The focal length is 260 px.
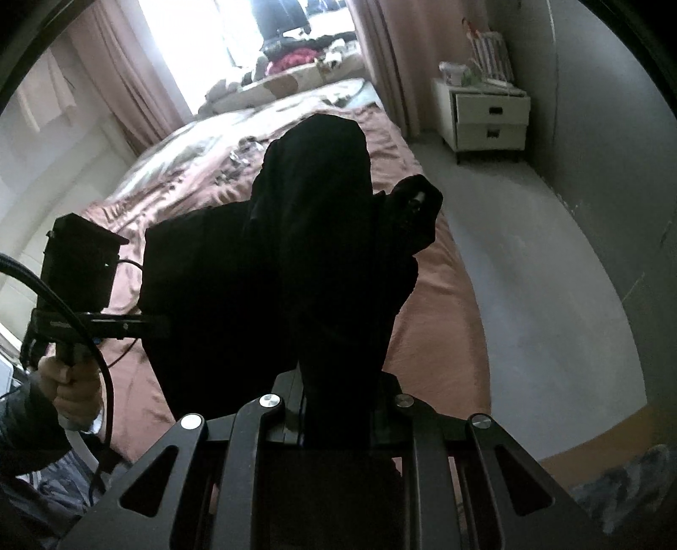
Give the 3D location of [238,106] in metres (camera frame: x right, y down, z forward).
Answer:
(-0.559, -1.053, 1.249)

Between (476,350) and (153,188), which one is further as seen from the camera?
(153,188)

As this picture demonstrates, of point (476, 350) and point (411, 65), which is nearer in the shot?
point (476, 350)

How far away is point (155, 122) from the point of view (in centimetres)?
116.8

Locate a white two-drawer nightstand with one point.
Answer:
[487, 119]

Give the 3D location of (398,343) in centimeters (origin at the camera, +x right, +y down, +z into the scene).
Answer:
(8.0, 7.1, 31.1)

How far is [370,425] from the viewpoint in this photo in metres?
0.076

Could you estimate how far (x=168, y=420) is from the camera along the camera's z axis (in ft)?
1.016

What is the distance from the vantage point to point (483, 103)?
2.938ft

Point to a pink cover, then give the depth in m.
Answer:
[436,317], 0.319 m

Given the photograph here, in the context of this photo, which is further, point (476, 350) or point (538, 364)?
point (538, 364)

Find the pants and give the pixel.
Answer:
(305, 237)

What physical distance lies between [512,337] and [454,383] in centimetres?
54.0

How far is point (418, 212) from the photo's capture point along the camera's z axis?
4.06 inches

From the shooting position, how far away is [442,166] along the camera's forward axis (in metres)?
1.199

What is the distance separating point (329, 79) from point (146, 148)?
1.245 meters

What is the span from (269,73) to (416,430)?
1782 mm

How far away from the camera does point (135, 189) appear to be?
1.025m

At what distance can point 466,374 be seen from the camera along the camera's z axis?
262 mm
